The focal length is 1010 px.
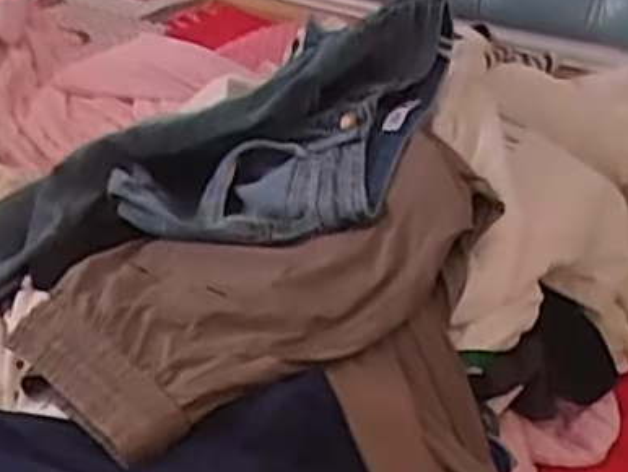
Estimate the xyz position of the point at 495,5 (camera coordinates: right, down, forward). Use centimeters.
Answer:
(28.8, -36.6, 160.0)

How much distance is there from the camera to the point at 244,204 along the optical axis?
896 mm

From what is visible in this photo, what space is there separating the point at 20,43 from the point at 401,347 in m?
0.93

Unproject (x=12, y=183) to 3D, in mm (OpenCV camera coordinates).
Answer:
(-335, -59, 1151)

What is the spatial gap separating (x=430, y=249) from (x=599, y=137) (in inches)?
15.82

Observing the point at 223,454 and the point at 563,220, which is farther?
the point at 563,220

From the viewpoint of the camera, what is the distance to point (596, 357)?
0.92 m

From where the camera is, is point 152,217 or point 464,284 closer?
point 464,284

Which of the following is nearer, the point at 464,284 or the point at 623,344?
the point at 464,284

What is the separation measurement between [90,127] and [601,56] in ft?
2.35

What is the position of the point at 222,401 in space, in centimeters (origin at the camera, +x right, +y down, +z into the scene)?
(-6.0, 10.9, 67.2)

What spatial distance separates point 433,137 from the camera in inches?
35.61

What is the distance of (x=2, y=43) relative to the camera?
57.69 inches

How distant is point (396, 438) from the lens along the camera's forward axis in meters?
0.71

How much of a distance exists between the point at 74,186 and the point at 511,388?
0.44 meters

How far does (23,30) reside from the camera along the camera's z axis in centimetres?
147.0

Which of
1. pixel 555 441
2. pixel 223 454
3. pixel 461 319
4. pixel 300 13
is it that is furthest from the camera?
pixel 300 13

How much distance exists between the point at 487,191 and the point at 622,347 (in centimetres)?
22.2

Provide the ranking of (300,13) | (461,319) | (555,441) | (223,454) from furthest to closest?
(300,13), (555,441), (461,319), (223,454)

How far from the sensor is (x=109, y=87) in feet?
4.45

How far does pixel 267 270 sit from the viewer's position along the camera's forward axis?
80.4cm

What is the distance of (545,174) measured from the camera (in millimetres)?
923

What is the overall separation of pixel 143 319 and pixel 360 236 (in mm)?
184
